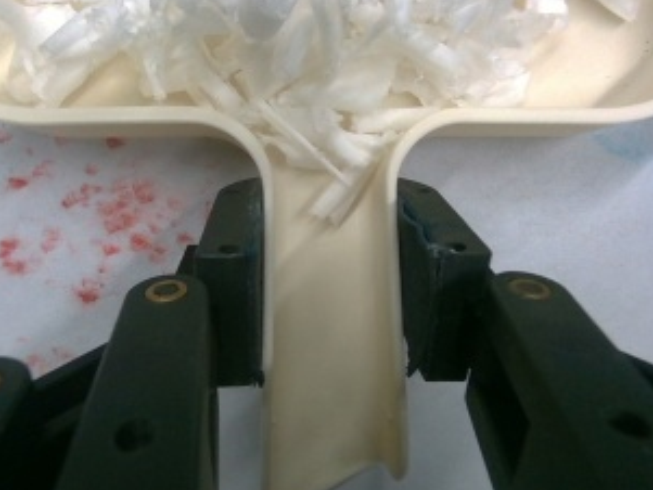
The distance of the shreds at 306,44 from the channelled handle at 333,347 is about 0.06 m.
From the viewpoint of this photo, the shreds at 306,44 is 0.09 m away.
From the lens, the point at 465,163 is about 0.11 m away.
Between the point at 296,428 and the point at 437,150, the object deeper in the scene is the point at 437,150.
